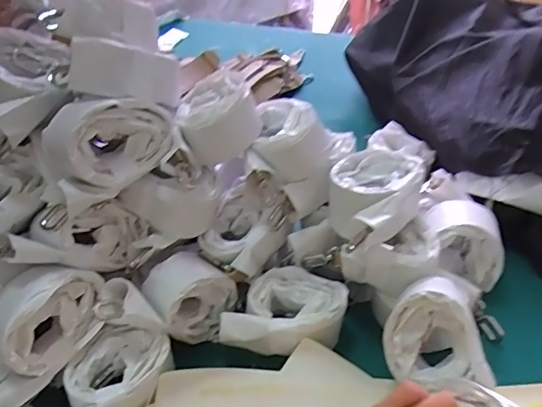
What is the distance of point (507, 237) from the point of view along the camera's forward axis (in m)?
0.55

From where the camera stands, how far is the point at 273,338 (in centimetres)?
43.9

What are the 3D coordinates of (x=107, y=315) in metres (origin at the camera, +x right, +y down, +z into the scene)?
(-0.134, 0.092, 0.405)

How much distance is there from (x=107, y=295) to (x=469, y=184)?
42.3 cm

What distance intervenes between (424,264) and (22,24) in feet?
1.49

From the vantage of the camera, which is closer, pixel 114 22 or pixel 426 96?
pixel 114 22

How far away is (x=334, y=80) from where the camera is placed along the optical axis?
40.59 inches

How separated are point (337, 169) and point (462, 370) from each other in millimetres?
206

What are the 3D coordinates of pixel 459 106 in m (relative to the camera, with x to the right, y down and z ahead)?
(0.252, -0.130, 0.649)

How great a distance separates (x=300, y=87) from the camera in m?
0.97

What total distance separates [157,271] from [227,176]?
0.14m

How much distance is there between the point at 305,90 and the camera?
0.97 m

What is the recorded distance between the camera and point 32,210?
433 millimetres

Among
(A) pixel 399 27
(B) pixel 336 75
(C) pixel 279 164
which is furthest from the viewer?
(B) pixel 336 75

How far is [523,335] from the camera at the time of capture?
543 mm

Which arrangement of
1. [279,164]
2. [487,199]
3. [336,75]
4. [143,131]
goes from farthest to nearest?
[336,75] → [487,199] → [279,164] → [143,131]

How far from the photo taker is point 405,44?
78.8 cm

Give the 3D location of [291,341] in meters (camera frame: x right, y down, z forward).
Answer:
(0.019, 0.124, 0.442)

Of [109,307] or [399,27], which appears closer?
[109,307]

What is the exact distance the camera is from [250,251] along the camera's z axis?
46.3 centimetres

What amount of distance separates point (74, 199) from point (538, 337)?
49.6 cm

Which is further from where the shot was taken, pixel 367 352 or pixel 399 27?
pixel 399 27

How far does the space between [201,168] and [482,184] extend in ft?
1.09
